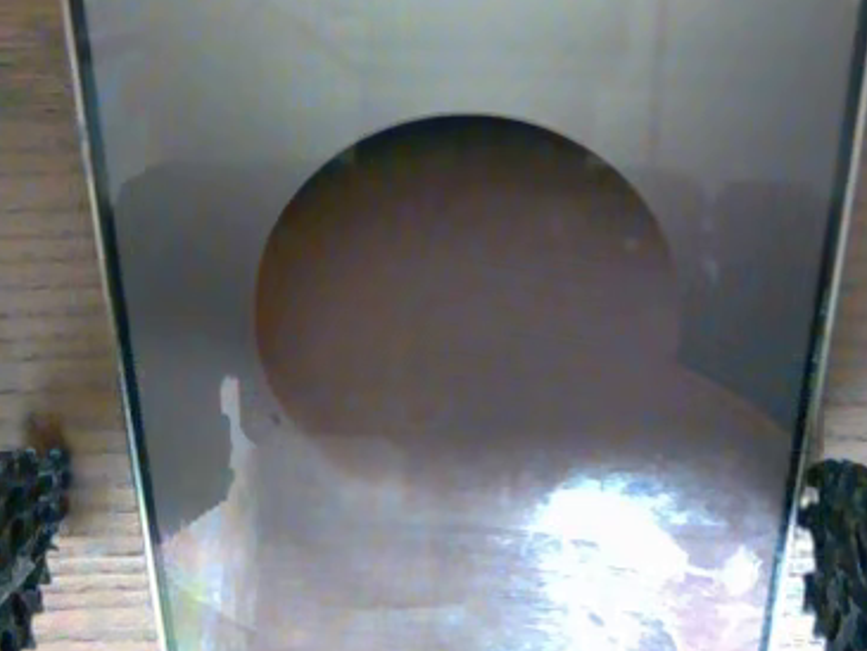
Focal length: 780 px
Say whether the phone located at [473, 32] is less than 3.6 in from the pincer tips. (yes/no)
yes

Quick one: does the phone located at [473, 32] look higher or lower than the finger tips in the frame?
higher

